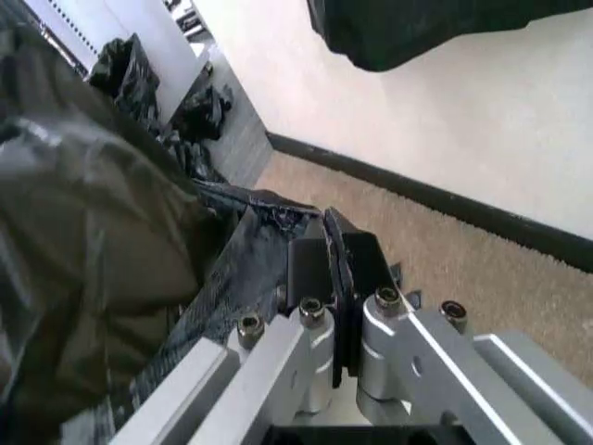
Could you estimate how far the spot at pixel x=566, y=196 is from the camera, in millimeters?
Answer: 390 millimeters
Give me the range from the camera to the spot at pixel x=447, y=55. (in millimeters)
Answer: 368 millimeters
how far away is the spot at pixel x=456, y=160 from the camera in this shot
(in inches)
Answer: 19.0 inches
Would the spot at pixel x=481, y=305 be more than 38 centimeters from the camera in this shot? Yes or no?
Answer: yes
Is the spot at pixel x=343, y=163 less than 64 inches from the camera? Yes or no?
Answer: yes
